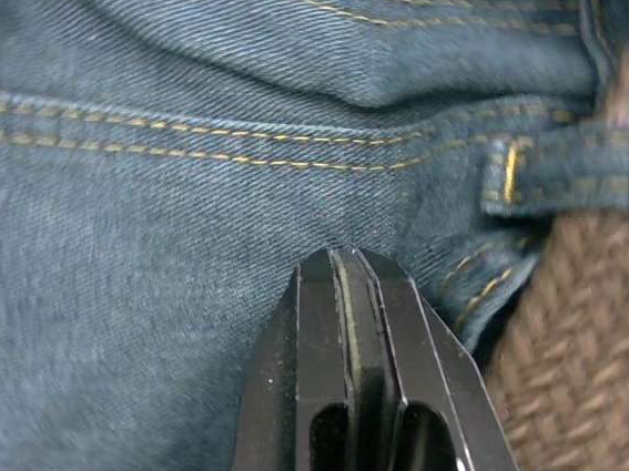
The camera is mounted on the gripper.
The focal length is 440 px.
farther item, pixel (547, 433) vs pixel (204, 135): pixel (204, 135)
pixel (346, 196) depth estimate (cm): 10
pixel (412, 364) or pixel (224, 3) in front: pixel (412, 364)
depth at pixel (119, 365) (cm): 9
